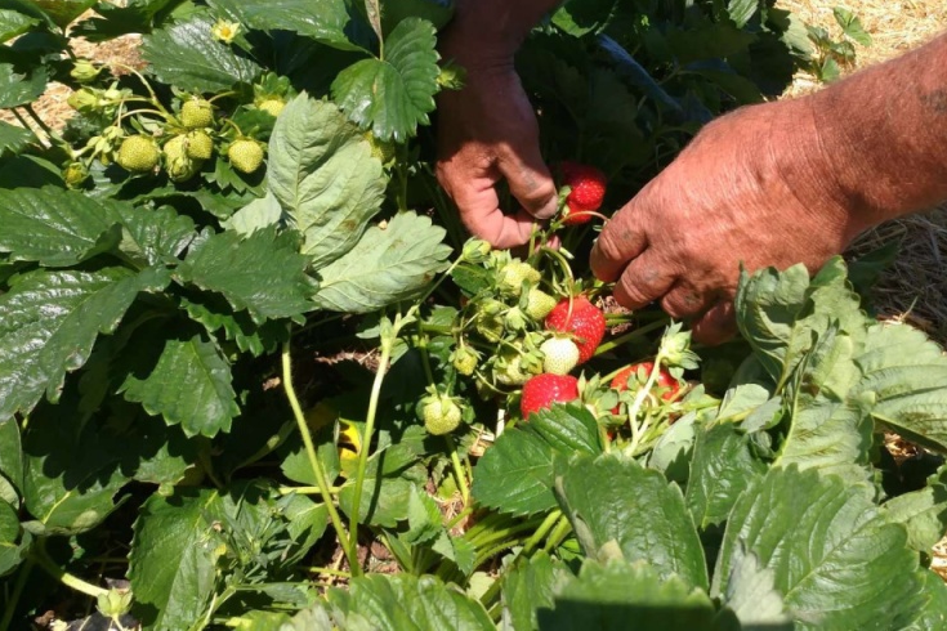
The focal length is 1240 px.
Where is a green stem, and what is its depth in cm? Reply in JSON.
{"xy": [371, 430], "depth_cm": 64.4}
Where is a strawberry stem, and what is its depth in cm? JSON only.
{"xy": [316, 461], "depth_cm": 64.0}
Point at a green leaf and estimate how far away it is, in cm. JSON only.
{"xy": [39, 336], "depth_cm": 56.3}
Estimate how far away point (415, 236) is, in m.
0.650
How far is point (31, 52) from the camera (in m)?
0.728
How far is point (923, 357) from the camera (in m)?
0.619
